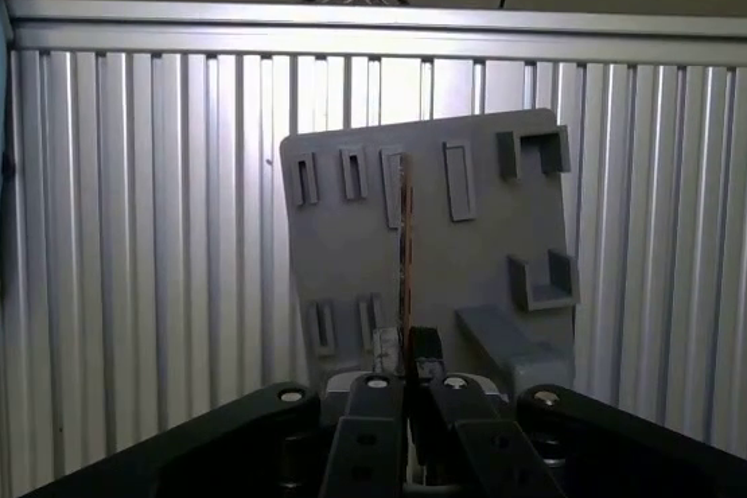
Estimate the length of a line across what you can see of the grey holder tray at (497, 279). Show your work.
Actual size ≈ 20.7 cm
Edges: (293, 275), (565, 247)
Size in the image = √((565 - 293)² + (275 - 247)²) = 273 px
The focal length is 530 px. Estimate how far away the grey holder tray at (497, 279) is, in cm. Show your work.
Distance = focal length · actual size / size in the image = 530 · 20.7 / 273 = 40.2 cm
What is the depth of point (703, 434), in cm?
43.0
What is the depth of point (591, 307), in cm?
41.7
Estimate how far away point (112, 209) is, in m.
0.390
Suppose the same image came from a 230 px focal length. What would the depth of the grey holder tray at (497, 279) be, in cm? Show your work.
Distance = focal length · actual size / size in the image = 230 · 20.7 / 273 = 17.4 cm
